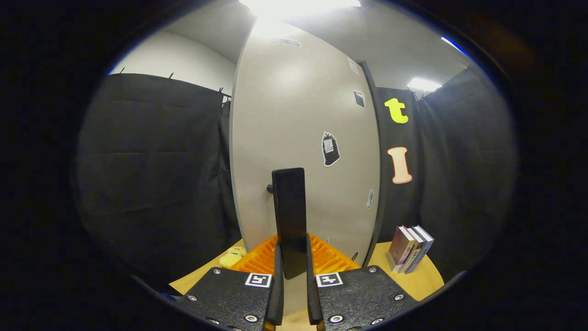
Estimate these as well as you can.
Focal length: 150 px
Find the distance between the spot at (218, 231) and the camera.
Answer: Maybe 41.5 in.
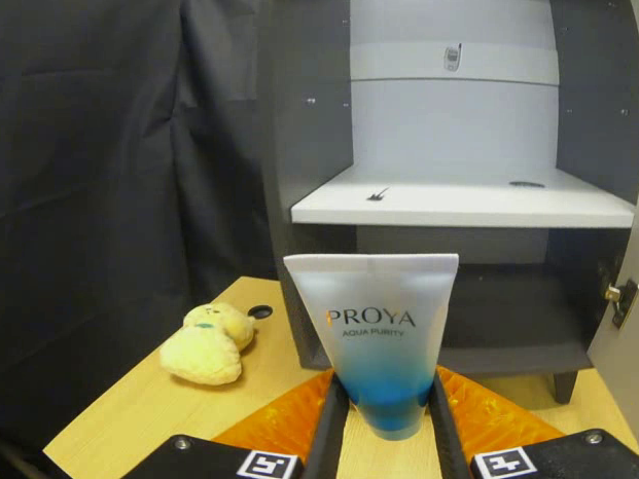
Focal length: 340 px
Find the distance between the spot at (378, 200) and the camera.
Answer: Maybe 12.5 in.
